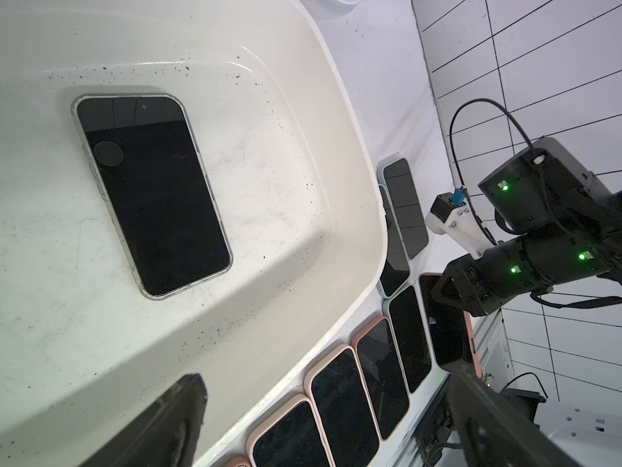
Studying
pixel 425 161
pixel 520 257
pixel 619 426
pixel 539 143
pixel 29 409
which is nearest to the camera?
pixel 29 409

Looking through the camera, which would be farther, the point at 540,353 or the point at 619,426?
the point at 540,353

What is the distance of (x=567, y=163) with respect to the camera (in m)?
0.212

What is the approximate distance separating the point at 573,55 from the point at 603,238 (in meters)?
0.403

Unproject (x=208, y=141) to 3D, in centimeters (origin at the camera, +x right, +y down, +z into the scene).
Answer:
(-9.6, -8.1, 25.0)

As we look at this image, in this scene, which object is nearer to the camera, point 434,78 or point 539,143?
point 539,143

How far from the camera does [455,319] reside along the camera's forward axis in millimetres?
394

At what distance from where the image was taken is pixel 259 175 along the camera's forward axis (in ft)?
0.922

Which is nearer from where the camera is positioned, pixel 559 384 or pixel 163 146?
pixel 163 146

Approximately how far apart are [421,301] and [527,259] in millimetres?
216

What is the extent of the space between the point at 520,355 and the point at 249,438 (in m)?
0.711

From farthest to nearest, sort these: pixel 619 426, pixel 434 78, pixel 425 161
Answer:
pixel 434 78, pixel 425 161, pixel 619 426

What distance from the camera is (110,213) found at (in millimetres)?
202

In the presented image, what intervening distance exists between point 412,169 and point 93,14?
43.3cm

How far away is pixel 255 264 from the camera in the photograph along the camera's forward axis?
0.272m

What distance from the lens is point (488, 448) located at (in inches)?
2.81

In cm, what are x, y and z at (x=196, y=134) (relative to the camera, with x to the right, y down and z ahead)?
(-10.5, -8.5, 24.4)

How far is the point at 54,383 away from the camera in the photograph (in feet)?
0.597

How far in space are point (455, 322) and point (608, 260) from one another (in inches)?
8.98

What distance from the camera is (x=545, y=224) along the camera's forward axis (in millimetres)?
225

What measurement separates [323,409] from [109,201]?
0.951 ft

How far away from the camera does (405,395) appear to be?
392 mm

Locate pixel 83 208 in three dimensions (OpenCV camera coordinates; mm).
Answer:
(-165, -17, 194)
